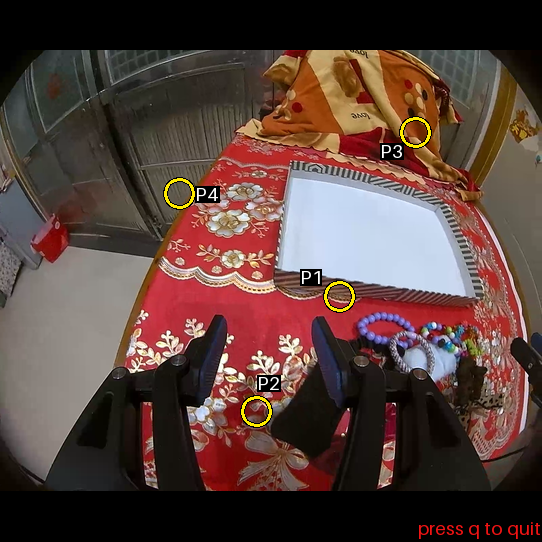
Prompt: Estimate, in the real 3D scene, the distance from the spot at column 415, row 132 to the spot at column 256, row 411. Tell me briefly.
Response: approx 73.9 centimetres

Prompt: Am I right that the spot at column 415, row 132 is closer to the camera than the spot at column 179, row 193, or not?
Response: yes

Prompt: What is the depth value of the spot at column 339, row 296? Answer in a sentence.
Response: I'd say 23.2 centimetres.

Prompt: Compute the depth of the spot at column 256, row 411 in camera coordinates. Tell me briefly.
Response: About 16.8 centimetres from the camera.

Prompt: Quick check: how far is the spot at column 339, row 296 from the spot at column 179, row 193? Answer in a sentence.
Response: That's roughly 105.9 centimetres.

